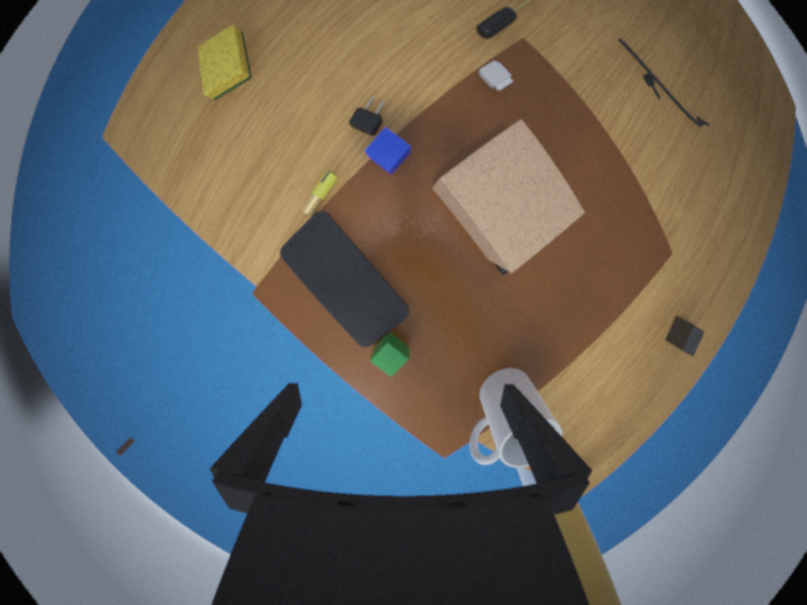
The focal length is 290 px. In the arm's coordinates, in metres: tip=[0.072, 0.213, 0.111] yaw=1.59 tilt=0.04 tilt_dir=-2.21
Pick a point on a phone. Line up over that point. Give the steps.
Phone: pixel (343, 280)
Going straight down, the gripper lands at: (406, 298)
Offset right in the picture ≈ -0.068 m
Offset up in the picture ≈ 0.021 m
Picture right, in the arm's axes = (cos(yaw), sin(yaw)) = (cos(1.59), sin(1.59)) = (-0.019, 1.000)
Picture up, in the arm's axes = (-sin(yaw), cos(yaw)) = (-1.000, -0.019)
Move = offset right × picture right + offset up × picture up = -0.068 × (-0.019, 1.000) + 0.021 × (-1.000, -0.019) = (-0.020, -0.068) m
Goal = tip + move = (0.072, 0.213) + (-0.020, -0.068) = (0.052, 0.145) m
Length of the move = √((-0.020)² + (-0.068)²) = 0.071 m
Already lined up (within 0.02 m)? 0.071 ≥ 0.02, so no
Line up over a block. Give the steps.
Block: pixel (390, 354)
Going straight down, the gripper lands at: (406, 298)
Offset right in the picture ≈ -0.015 m
Offset up in the picture ≈ -0.054 m
Picture right, in the arm's axes = (cos(yaw), sin(yaw)) = (cos(1.59), sin(1.59)) = (-0.019, 1.000)
Picture up, in the arm's axes = (-sin(yaw), cos(yaw)) = (-1.000, -0.019)
Move = offset right × picture right + offset up × picture up = -0.015 × (-0.019, 1.000) + (-0.054) × (-1.000, -0.019) = (0.054, -0.014) m
Goal = tip + move = (0.072, 0.213) + (0.054, -0.014) = (0.126, 0.199) m
Length of the move = √(0.054² + (-0.014)²) = 0.056 m
Already lined up (within 0.02 m)? 0.056 ≥ 0.02, so no
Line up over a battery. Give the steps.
Battery: pixel (319, 193)
Going straight down, the gripper lands at: (406, 298)
Offset right in the picture ≈ -0.090 m
Offset up in the picture ≈ 0.116 m
Picture right, in the arm's axes = (cos(yaw), sin(yaw)) = (cos(1.59), sin(1.59)) = (-0.019, 1.000)
Picture up, in the arm's axes = (-sin(yaw), cos(yaw)) = (-1.000, -0.019)
Move = offset right × picture right + offset up × picture up = -0.090 × (-0.019, 1.000) + 0.116 × (-1.000, -0.019) = (-0.114, -0.092) m
Goal = tip + move = (0.072, 0.213) + (-0.114, -0.092) = (-0.042, 0.121) m
Length of the move = √((-0.114)² + (-0.092)²) = 0.146 m
Already lined up (within 0.02 m)? 0.146 ≥ 0.02, so no
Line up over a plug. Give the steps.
Plug: pixel (367, 119)
Going straight down, the gripper lands at: (406, 298)
Offset right in the picture ≈ -0.040 m
Offset up in the picture ≈ 0.193 m
Picture right, in the arm's axes = (cos(yaw), sin(yaw)) = (cos(1.59), sin(1.59)) = (-0.019, 1.000)
Picture up, in the arm's axes = (-sin(yaw), cos(yaw)) = (-1.000, -0.019)
Move = offset right × picture right + offset up × picture up = -0.040 × (-0.019, 1.000) + 0.193 × (-1.000, -0.019) = (-0.192, -0.044) m
Goal = tip + move = (0.072, 0.213) + (-0.192, -0.044) = (-0.120, 0.169) m
Length of the move = √((-0.192)² + (-0.044)²) = 0.197 m
Already lined up (within 0.02 m)? 0.197 ≥ 0.02, so no
